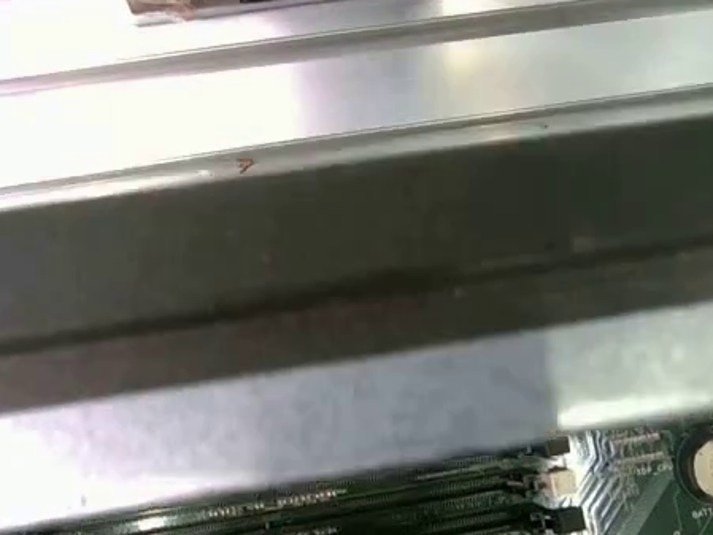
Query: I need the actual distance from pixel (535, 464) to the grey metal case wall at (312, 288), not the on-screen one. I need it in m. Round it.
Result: Somewhere around 0.16 m.
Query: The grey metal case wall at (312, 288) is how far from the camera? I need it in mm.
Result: Roughly 37 mm.
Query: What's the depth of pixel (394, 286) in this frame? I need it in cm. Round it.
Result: Somewhere near 4 cm.
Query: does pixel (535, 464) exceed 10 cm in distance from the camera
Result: yep
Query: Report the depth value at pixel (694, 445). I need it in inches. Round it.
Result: Its depth is about 7 in.
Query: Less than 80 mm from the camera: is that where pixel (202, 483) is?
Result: yep
